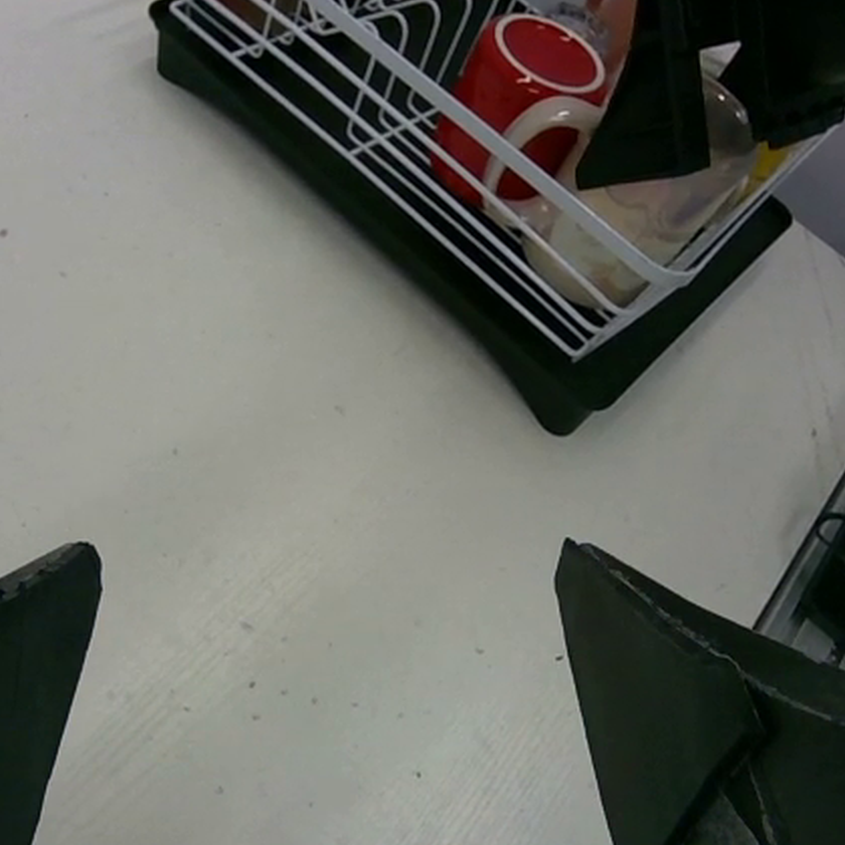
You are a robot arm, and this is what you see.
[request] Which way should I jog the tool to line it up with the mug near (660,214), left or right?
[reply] Right.
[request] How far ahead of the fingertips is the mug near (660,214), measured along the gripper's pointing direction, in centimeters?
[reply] 29.1 cm.
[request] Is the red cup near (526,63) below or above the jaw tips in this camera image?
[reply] Above.
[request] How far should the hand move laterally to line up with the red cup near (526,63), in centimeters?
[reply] Right 10.3 cm.
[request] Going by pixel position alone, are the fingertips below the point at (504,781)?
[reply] No.
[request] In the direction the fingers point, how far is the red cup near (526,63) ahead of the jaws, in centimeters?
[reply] 37.8 cm.
